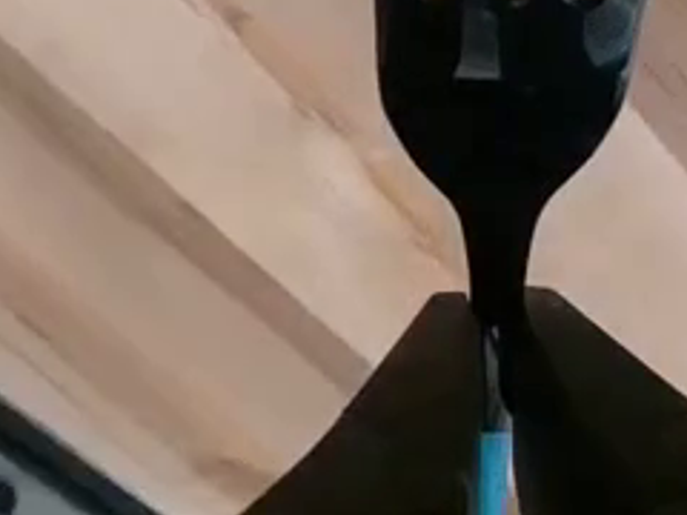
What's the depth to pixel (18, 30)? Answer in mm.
About 195 millimetres

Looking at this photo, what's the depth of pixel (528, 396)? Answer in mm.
About 85 millimetres

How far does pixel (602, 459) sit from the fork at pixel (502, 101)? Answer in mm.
About 39 millimetres

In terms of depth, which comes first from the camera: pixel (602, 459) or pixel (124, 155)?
Pixel (602, 459)

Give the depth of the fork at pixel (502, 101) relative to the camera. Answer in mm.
About 92 millimetres

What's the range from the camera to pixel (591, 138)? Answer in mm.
About 94 millimetres

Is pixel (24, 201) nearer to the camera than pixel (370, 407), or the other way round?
Pixel (370, 407)

